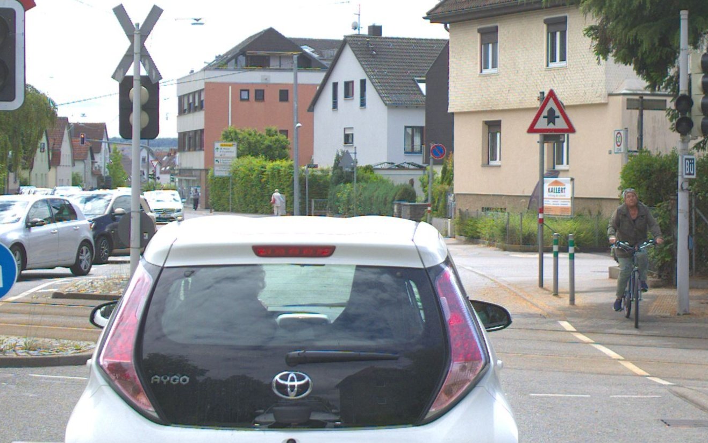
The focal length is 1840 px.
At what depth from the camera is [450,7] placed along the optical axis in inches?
2279

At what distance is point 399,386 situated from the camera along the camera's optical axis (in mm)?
6068

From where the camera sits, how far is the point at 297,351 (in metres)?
7.19

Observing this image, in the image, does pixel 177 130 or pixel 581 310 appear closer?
pixel 581 310

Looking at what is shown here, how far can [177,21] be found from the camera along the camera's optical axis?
2936 centimetres

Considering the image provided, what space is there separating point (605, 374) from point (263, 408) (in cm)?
1219

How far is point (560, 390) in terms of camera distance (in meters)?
16.1

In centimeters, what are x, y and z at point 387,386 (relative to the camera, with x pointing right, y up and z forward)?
(11, -55, 615)

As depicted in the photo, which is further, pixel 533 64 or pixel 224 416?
pixel 533 64

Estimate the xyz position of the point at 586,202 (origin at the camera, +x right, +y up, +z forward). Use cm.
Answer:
(625, 50, 4944)

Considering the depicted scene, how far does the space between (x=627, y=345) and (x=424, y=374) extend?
15.3 meters

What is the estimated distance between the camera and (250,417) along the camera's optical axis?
241 inches

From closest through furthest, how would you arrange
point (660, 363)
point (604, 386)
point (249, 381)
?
point (249, 381) → point (604, 386) → point (660, 363)

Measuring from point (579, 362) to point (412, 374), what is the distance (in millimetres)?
13079

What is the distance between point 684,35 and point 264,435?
20991mm

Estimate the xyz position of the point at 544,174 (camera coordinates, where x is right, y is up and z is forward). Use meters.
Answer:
(5.58, 1.36, 53.90)

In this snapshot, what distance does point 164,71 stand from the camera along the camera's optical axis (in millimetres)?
29423

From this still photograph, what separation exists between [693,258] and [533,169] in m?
30.3

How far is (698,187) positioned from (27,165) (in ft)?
163

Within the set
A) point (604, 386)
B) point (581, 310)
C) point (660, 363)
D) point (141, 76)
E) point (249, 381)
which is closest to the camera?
point (249, 381)

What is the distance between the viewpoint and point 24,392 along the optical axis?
14.5 m

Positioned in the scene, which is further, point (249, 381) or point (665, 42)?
point (665, 42)

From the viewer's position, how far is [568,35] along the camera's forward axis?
173 feet
